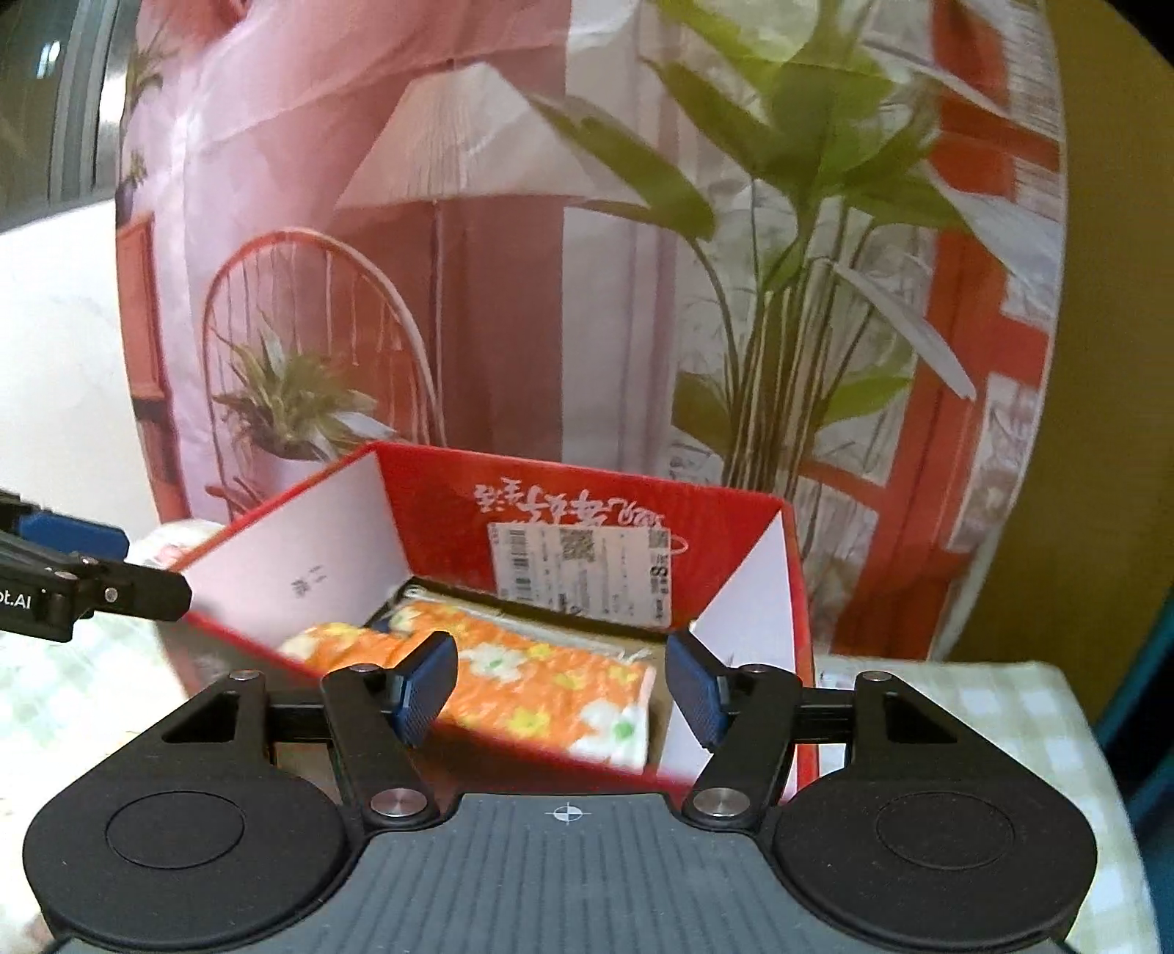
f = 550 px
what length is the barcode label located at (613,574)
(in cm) 13.5 cm
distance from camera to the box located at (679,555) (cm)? 36.7 cm
